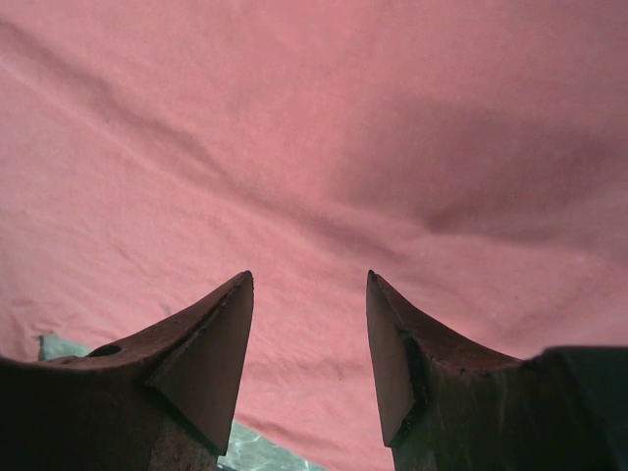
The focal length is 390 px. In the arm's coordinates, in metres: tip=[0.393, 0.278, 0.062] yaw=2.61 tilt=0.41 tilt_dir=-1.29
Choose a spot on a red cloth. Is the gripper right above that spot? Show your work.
Red cloth: pixel (308, 144)
Where the gripper would land: (340, 221)
Offset right in the image: about -0.015 m
Offset up in the image: about 0.037 m
Image right, in the arm's axes = (cos(yaw), sin(yaw)) = (cos(2.61), sin(2.61)) = (-0.862, 0.507)
Image up, in the arm's axes = (-sin(yaw), cos(yaw)) = (-0.507, -0.862)
Move = offset right * image right + offset up * image up = -0.015 * (-0.862, 0.507) + 0.037 * (-0.507, -0.862) = (-0.006, -0.039) m
New position = tip + move = (0.393, 0.278) + (-0.006, -0.039) = (0.387, 0.239) m
Distance to move = sqrt((-0.006)^2 + (-0.039)^2) = 0.039 m
Lined up (within 0.02 m)? 0.039 >= 0.02, so no
